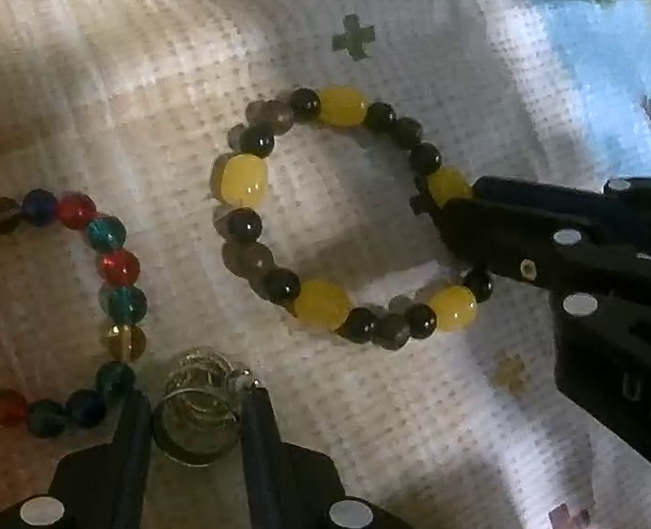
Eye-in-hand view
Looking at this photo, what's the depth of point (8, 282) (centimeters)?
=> 11.9
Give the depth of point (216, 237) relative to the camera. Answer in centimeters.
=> 14.0
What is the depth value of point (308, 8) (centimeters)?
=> 16.7
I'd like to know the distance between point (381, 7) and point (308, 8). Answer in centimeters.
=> 2.7
